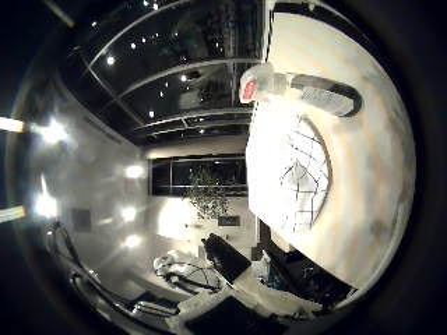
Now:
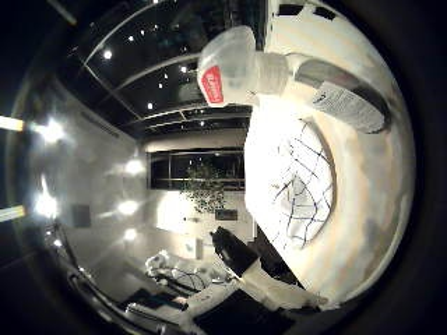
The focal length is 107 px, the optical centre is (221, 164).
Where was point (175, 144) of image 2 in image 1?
[176, 151]
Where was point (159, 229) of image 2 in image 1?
[160, 236]
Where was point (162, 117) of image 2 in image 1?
[164, 125]
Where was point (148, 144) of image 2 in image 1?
[150, 151]
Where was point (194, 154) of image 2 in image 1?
[195, 161]
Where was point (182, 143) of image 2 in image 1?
[183, 150]
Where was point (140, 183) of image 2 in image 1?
[141, 189]
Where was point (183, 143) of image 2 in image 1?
[184, 150]
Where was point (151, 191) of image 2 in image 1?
[152, 198]
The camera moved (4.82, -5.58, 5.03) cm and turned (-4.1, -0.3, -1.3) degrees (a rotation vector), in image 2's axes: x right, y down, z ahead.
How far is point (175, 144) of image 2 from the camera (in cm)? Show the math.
Same point in image 1: (176, 151)
Lens distortion: small
Without the rotation = (176, 151) rotated by (4.1, 0.3, 1.3) degrees = (177, 142)
Disparity in x = 177 − 175 = 2 px, too small to triangulate
Depth ≈ 320.5 cm
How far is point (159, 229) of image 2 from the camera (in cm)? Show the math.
Same point in image 1: (160, 236)
Lens distortion: too large to triangulate
Depth ≈ 345.7 cm
